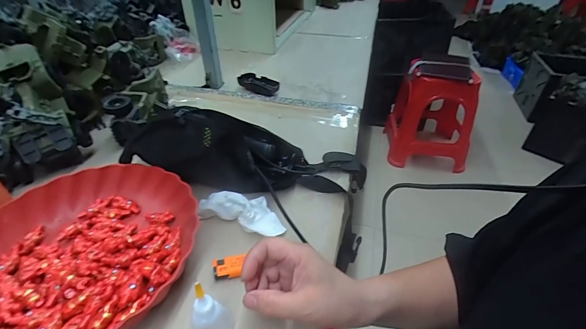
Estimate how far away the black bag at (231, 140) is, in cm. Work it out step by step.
Opposite edges: (145, 126), (363, 188)
Physical size ~ 33.1 cm
Size in the image = sqrt((363 - 145)**2 + (188 - 126)**2) = 227 px
Focal length ~ 310 px
Distance from the camera = focal length * physical size / size in the image = 310 * 33.1 / 227 = 45.2 cm
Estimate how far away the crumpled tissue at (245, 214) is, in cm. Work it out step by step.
Opposite edges: (198, 208), (286, 229)
Physical size ~ 11.8 cm
Size in the image = sqrt((286 - 198)**2 + (229 - 208)**2) = 90 px
Distance from the camera = focal length * physical size / size in the image = 310 * 11.8 / 90 = 40.6 cm
